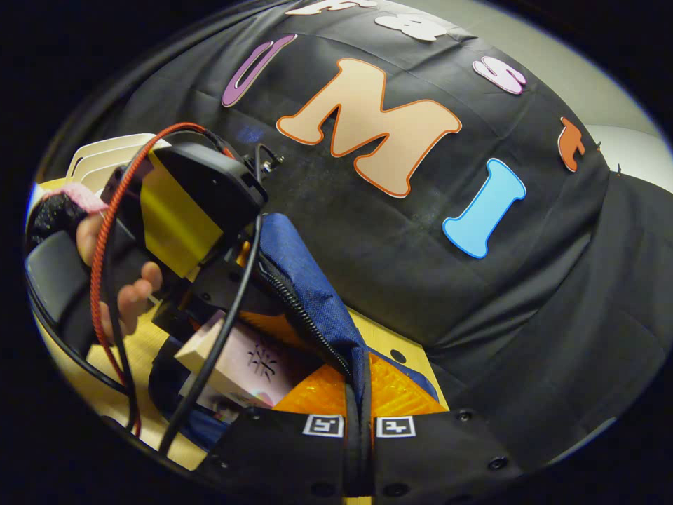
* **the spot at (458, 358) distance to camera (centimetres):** 63.2
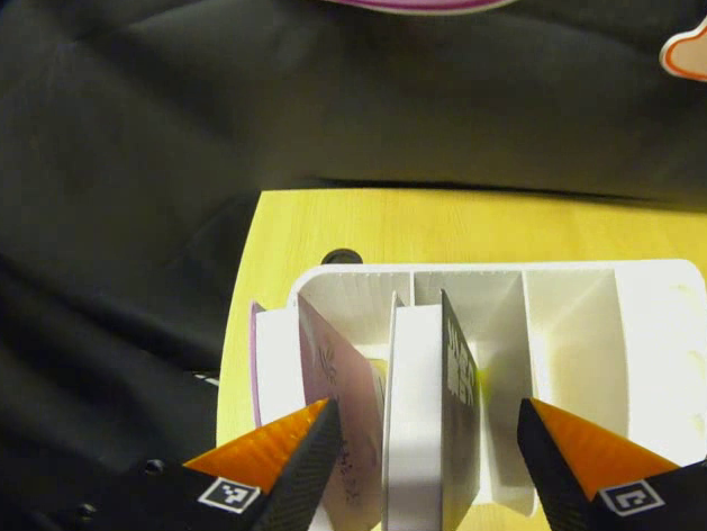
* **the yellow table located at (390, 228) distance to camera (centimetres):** 50.3
